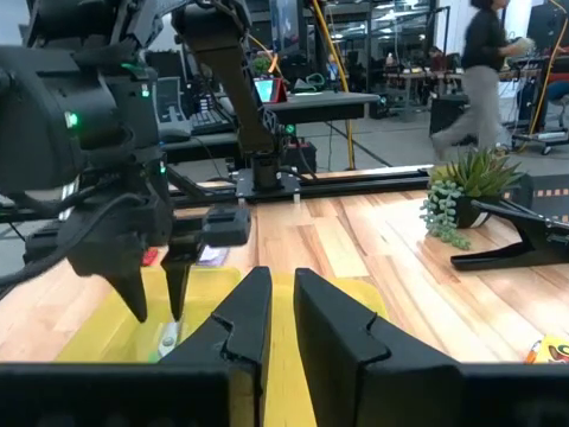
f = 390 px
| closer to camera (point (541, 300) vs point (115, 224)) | Point (115, 224). |
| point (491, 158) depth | 56.9 centimetres. |
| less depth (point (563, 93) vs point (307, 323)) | Point (307, 323). |
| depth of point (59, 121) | 19.7 centimetres. |
